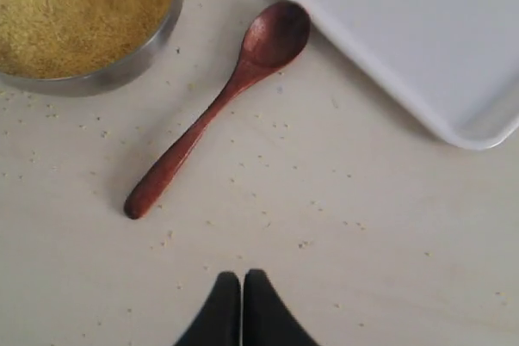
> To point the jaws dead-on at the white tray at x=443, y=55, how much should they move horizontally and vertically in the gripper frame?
right by 5.6 in, up by 2.1 in
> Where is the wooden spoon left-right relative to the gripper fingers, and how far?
right by 1.1 in
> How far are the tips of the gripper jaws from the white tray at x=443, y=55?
10.2 in
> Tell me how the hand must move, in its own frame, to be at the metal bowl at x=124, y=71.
left by 2.4 in, up by 2.0 in, forward by 5.6 in
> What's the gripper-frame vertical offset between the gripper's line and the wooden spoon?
up by 2.7 in
